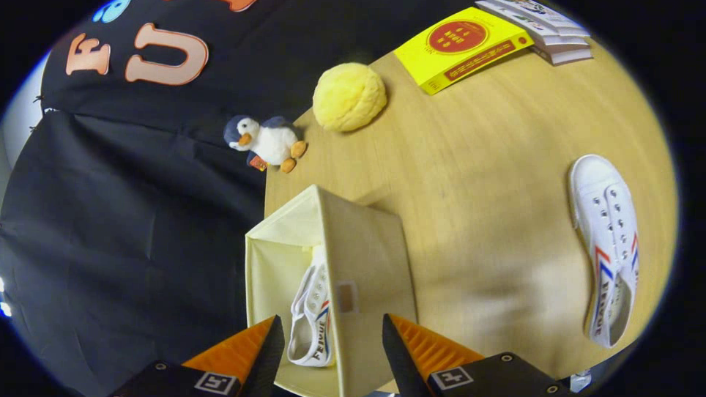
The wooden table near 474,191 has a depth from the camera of 30.3 cm.
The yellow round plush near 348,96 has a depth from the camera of 39.6 cm.
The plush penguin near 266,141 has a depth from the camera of 56.7 cm.
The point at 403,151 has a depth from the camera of 40.8 cm.
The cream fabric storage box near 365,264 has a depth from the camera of 24.8 cm.
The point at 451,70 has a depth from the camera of 32.4 cm.
